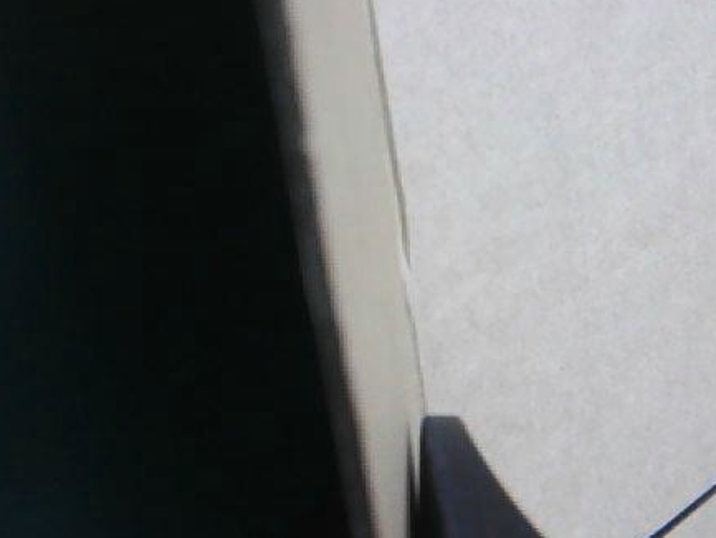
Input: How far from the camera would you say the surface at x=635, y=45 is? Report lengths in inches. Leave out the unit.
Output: 7.4
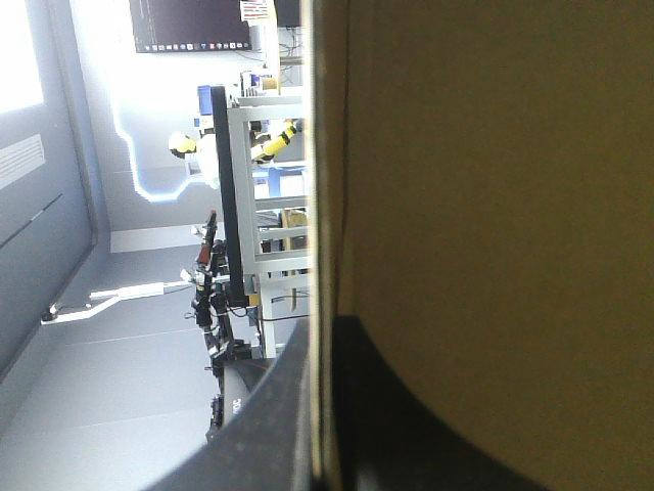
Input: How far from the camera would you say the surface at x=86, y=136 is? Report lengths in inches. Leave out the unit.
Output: 195.5
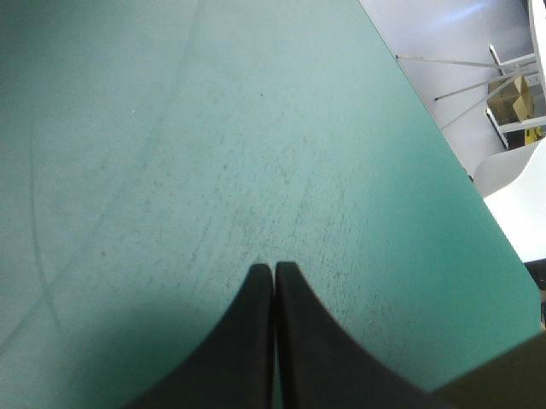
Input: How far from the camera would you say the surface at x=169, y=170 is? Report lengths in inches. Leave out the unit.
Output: 11.3
